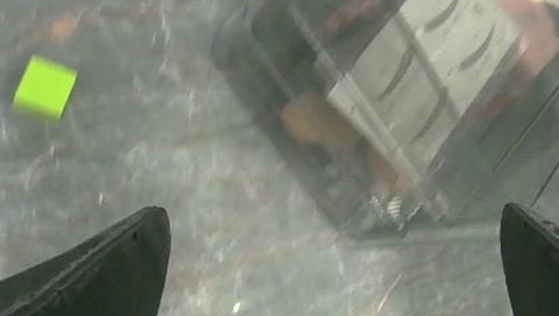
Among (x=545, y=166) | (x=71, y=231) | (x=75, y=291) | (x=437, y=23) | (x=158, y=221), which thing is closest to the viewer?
(x=75, y=291)

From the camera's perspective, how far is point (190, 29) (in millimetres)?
388

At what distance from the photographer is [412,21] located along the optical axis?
368 mm

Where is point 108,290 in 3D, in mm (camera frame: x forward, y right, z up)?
(113, -32, -25)

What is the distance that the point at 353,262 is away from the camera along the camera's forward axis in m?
0.411

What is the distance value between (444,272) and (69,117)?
29.3 centimetres

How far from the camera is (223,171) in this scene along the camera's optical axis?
14.99 inches

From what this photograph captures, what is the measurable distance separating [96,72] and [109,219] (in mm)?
89

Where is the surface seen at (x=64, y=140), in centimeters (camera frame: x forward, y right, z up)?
(34.3, -12.2, 1.1)

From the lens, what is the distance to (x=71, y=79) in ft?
1.069

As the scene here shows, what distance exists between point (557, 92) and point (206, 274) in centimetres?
26.1

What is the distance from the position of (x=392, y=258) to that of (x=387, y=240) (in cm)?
1.3

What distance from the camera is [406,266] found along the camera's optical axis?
16.93 inches

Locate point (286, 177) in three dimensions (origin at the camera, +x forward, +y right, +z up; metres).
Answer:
(0.401, 0.006, -0.013)

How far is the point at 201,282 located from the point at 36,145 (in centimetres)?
12.4

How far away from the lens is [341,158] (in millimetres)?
359

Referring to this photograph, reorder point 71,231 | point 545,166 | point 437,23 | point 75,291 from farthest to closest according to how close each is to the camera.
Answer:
point 437,23 → point 71,231 → point 545,166 → point 75,291

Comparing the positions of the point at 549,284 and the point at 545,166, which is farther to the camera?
the point at 545,166

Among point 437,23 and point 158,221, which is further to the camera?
point 437,23

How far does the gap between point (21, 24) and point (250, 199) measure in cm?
17.1

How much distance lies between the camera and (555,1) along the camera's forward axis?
43.1 cm

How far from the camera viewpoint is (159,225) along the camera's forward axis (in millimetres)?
144
